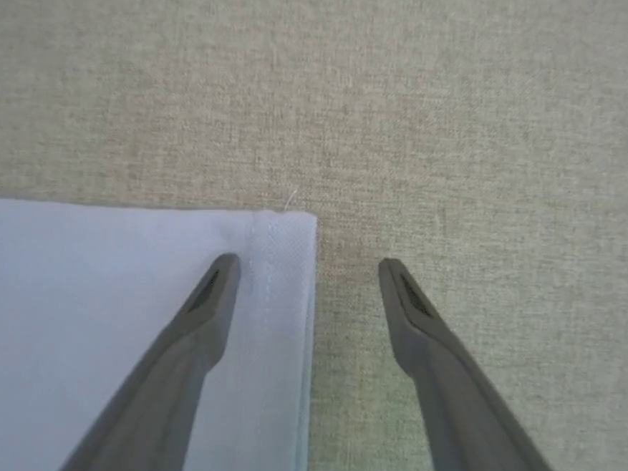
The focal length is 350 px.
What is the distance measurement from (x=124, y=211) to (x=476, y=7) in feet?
0.45

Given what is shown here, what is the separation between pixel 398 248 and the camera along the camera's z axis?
0.376 feet

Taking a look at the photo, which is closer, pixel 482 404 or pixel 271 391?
pixel 482 404

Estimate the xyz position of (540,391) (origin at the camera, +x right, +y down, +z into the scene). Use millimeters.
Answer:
(72, 50, 115)

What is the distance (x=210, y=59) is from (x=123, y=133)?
38 millimetres

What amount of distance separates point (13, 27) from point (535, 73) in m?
0.18

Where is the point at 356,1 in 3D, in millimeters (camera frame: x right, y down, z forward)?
(15, -81, 122)

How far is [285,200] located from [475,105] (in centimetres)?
7.1

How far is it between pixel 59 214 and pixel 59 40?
0.198 ft

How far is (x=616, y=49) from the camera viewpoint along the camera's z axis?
0.13 meters

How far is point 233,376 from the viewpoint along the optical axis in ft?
0.36

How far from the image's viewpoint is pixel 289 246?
0.11 m

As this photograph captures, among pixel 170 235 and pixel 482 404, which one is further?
pixel 170 235

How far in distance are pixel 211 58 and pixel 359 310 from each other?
9.6cm

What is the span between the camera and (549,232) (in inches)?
4.66

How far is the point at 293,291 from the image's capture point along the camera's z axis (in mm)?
110

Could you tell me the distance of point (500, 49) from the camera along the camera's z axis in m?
0.12

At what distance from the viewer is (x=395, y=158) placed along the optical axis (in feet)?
0.38

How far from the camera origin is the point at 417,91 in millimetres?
119

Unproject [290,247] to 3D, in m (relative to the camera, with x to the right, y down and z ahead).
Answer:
(-0.007, 0.004, 0.110)

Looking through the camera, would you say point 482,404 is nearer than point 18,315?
Yes
